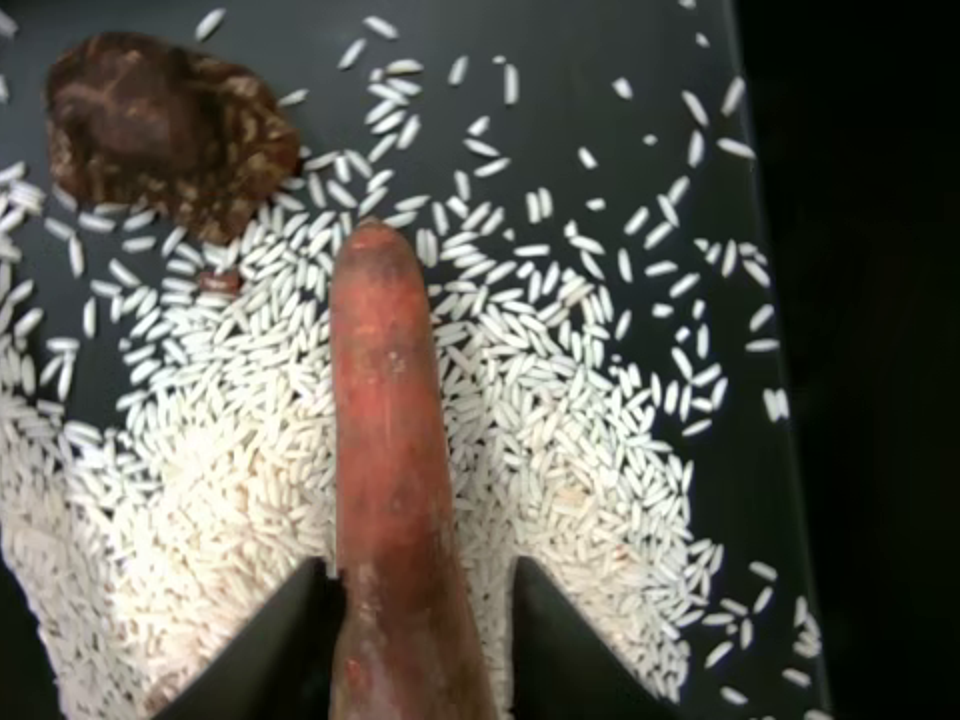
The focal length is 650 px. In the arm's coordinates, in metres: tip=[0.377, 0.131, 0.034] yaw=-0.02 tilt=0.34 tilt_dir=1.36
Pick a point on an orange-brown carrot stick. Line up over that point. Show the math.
Orange-brown carrot stick: at (391, 419)
Spot straight below the gripper: (416, 582)
Offset right in the picture ~ -0.003 m
Offset up in the picture ~ 0.022 m
Picture right, in the arm's axes = (cos(yaw), sin(yaw)) = (cos(-0.02), sin(-0.02)) = (1.000, -0.020)
Picture up, in the arm's axes = (-sin(yaw), cos(yaw)) = (0.020, 1.000)
Move = offset right * picture right + offset up * picture up = -0.003 * (1.000, -0.020) + 0.022 * (0.020, 1.000) = (-0.003, 0.022) m
Target = tip + move = (0.377, 0.131) + (-0.003, 0.022) = (0.374, 0.153) m
Distance to move = sqrt((-0.003)**2 + 0.022**2) = 0.022 m
Lined up to begin with (within 0.02 m)? 0.022 >= 0.02, so no
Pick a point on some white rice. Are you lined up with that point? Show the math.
White rice: at (217, 471)
Spot straight below the gripper: (416, 582)
Offset right in the picture ~ -0.039 m
Offset up in the picture ~ 0.006 m
Picture right, in the arm's axes = (cos(yaw), sin(yaw)) = (cos(-0.02), sin(-0.02)) = (1.000, -0.020)
Picture up, in the arm's axes = (-sin(yaw), cos(yaw)) = (0.020, 1.000)
Move = offset right * picture right + offset up * picture up = -0.039 * (1.000, -0.020) + 0.006 * (0.020, 1.000) = (-0.039, 0.007) m
Target = tip + move = (0.377, 0.131) + (-0.039, 0.007) = (0.338, 0.138) m
Distance to move = sqrt((-0.039)**2 + 0.007**2) = 0.040 m
Lined up (within 0.02 m)? 0.040 >= 0.02, so no
